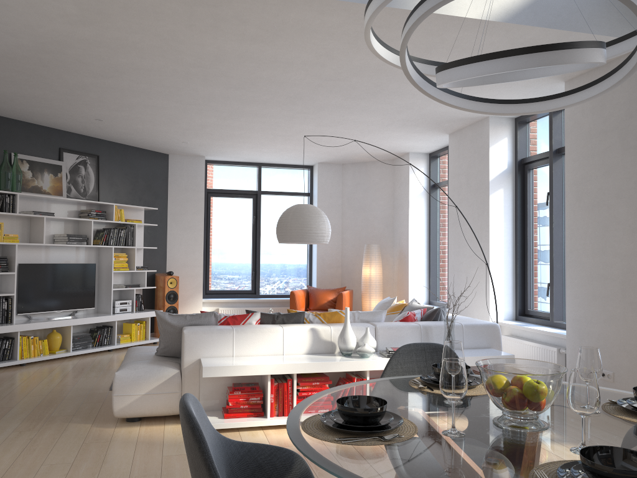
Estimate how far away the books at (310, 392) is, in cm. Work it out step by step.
Endpoints: (297, 389), (321, 391)
Real span: about 19.8 cm
Span in the image = sqrt((321 - 297)^2 + (391 - 389)^2) = 24 px
Focal length: about 550 px
Distance from the camera = focal length * real span / span in the image = 550 * 19.8 / 24 = 453.8 cm
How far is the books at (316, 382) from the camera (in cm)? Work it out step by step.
Endpoints: (296, 381), (331, 384)
Real span: about 28.3 cm
Span in the image = sqrt((331 - 296)^2 + (384 - 381)^2) = 35 px
Distance from the camera = focal length * real span / span in the image = 550 * 28.3 / 35 = 444.7 cm
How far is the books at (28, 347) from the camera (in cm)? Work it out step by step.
Endpoints: (29, 336), (27, 358)
Real span: about 27.1 cm
Span in the image = sqrt((29 - 27)^2 + (358 - 336)^2) = 22 px
Distance from the camera = focal length * real span / span in the image = 550 * 27.1 / 22 = 677.5 cm
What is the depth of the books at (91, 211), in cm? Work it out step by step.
Endpoints: (80, 210), (106, 211)
Real span: about 36.3 cm
Span in the image = sqrt((106 - 80)^2 + (211 - 210)^2) = 26 px
Distance from the camera = focal length * real span / span in the image = 550 * 36.3 / 26 = 767.9 cm
